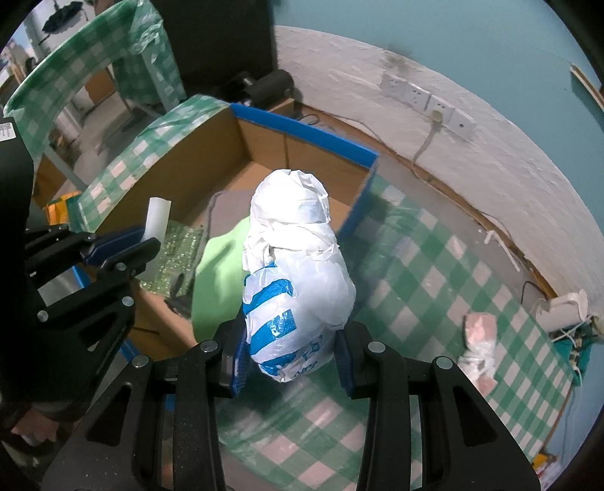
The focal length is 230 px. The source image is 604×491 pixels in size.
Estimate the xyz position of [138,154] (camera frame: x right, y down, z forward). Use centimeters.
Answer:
(-33.9, -19.9, 40.4)

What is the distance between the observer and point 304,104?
0.94m

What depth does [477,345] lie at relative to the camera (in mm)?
202

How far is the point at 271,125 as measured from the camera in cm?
27.6

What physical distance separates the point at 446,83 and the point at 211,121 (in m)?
0.66

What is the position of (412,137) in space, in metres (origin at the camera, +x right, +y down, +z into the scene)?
(0.435, -0.387, 0.700)

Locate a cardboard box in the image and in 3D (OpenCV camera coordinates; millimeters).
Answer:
(302, 140), at (13, -128, 268)

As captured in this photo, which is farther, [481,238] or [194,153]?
[481,238]

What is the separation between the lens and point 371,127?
0.80 m

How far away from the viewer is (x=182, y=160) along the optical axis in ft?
0.89

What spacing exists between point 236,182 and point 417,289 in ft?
1.01

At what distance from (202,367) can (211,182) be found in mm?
324

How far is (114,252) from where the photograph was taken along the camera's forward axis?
0.13m

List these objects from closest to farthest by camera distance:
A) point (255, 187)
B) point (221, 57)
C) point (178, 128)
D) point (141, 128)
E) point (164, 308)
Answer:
point (164, 308) → point (255, 187) → point (178, 128) → point (221, 57) → point (141, 128)

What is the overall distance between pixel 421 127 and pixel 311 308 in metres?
0.82

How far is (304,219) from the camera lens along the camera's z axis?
9.7 centimetres

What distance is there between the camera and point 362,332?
88mm
